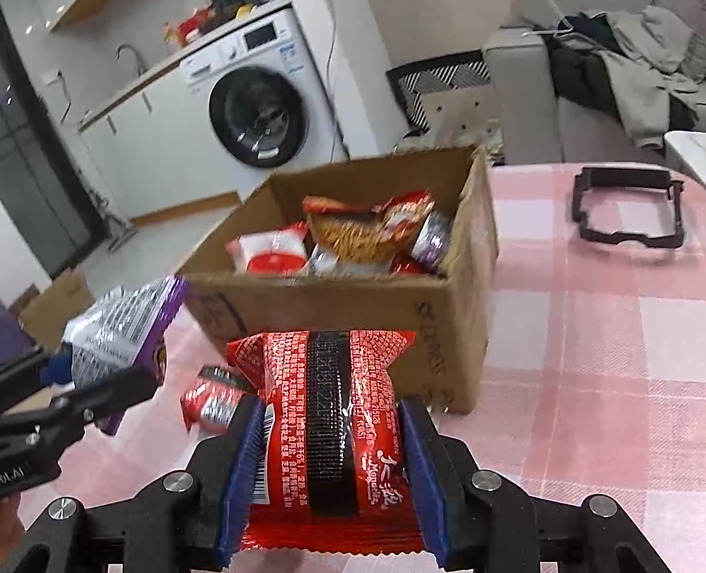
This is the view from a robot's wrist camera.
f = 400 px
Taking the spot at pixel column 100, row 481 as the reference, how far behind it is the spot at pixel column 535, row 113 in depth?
Approximately 87 centimeters.

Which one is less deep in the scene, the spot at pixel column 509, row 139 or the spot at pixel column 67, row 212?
The spot at pixel column 509, row 139 is nearer.

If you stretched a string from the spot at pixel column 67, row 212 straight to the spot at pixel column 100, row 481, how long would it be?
Looks like 281 centimeters.

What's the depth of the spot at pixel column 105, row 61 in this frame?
About 231 centimeters.

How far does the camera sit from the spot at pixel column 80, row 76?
It's 216 centimeters away.

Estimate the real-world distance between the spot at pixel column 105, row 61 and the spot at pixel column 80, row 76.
Straight line: 26 centimeters.

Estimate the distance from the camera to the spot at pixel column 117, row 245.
Close to 255 centimeters.

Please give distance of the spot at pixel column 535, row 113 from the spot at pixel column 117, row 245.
Estimated: 273 centimeters.

